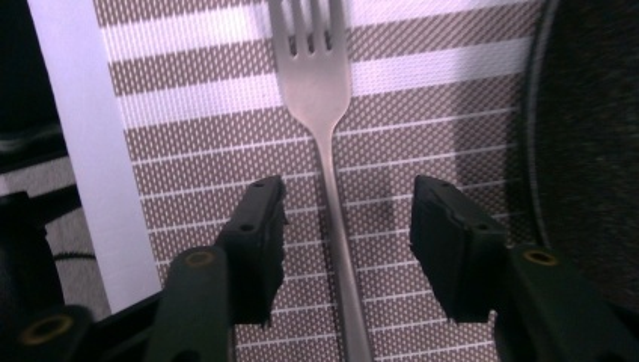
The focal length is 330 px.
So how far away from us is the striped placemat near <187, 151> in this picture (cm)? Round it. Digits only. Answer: 12
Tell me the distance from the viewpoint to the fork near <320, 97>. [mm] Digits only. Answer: 112
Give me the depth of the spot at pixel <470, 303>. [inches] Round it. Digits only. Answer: 3
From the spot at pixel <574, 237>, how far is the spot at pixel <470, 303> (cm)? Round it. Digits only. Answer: 6
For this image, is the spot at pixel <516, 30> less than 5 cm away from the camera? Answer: no
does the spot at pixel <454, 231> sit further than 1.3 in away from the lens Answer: yes
